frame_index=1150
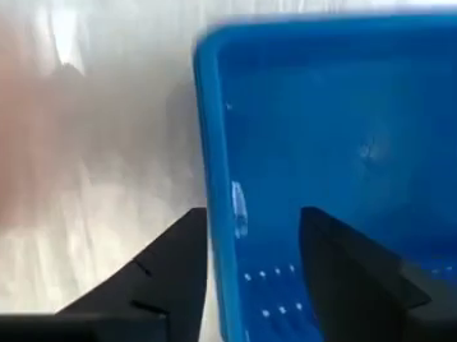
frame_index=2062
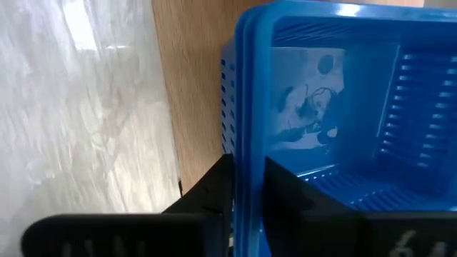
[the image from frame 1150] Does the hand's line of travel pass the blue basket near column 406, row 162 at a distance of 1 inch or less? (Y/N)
N
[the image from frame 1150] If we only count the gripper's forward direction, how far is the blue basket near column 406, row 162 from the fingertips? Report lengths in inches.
4.1 inches
